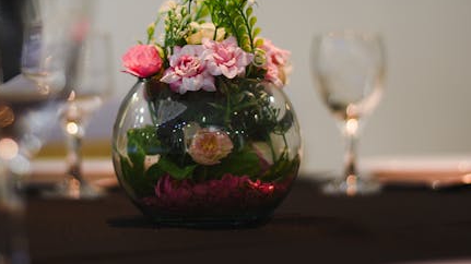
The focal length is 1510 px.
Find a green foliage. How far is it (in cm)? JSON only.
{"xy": [233, 4], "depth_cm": 137.1}
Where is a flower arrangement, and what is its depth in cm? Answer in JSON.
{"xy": [208, 109], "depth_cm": 135.6}
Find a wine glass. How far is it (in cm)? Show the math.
Pixel: (83, 111)
Edge pixels: (68, 196), (98, 31)
Size in the image = sqrt((98 - 68)^2 + (196 - 31)^2) = 168 px
True size ≈ 20.9 cm
Depth = focal length * true size / size in the image = 1510 * 20.9 / 168 = 187.9 cm
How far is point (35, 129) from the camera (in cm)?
106.3
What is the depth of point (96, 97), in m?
1.882
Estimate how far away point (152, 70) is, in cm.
137.6
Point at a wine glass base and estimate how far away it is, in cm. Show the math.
Pixel: (74, 190)
Edge pixels: (46, 191), (104, 192)
Size in the image = sqrt((104 - 46)^2 + (192 - 191)^2) = 58 px
True size ≈ 6.7 cm
Depth = focal length * true size / size in the image = 1510 * 6.7 / 58 = 174.4 cm
